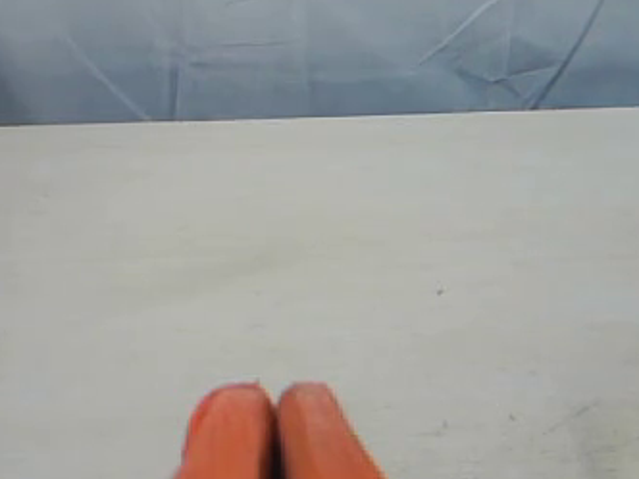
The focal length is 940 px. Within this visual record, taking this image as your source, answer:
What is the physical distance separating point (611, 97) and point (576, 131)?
0.114 m

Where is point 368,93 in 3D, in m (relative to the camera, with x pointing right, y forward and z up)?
(0.039, 0.760, 0.118)

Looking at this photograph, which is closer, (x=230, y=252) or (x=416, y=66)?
(x=230, y=252)

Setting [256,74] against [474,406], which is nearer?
[474,406]

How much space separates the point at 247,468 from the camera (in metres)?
0.094

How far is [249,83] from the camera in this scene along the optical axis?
760 mm

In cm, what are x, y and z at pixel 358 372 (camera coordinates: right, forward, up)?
(1.8, 44.3, -6.1)

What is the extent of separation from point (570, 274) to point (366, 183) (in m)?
0.149

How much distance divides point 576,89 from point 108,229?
399mm

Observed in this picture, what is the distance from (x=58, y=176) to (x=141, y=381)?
0.771ft

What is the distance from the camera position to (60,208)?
0.587 m

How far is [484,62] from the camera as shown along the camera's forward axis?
747 millimetres

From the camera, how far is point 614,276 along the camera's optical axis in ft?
1.667

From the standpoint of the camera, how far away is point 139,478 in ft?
1.271

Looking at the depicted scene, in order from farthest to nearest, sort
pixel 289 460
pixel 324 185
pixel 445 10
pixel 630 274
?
pixel 445 10 → pixel 324 185 → pixel 630 274 → pixel 289 460

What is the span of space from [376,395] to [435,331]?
0.056 metres

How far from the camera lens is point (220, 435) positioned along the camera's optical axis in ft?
0.330

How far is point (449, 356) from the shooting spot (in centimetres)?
45.1

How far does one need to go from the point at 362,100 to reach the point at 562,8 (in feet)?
0.544

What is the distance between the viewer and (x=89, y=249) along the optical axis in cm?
54.2

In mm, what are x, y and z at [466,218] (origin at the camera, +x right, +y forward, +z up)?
(86, 563, 13)

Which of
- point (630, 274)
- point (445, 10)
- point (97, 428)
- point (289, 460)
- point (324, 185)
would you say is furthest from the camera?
point (445, 10)

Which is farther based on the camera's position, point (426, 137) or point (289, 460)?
point (426, 137)
